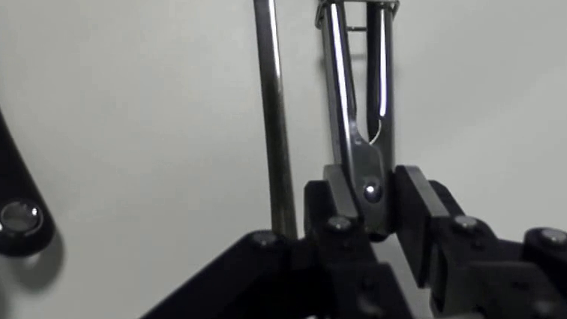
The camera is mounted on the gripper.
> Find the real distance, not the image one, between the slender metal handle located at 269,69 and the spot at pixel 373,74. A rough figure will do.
Approximately 46 millimeters.
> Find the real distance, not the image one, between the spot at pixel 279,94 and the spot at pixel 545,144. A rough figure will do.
Approximately 104 millimeters.
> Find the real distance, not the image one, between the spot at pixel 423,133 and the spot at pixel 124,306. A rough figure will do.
Approximately 129 millimeters.
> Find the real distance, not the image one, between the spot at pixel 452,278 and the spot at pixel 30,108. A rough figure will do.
Approximately 179 millimeters.
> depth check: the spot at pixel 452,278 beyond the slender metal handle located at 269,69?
No.
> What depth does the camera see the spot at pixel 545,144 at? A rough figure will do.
Approximately 196 millimeters.
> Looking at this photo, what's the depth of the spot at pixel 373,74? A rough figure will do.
Approximately 185 millimeters.
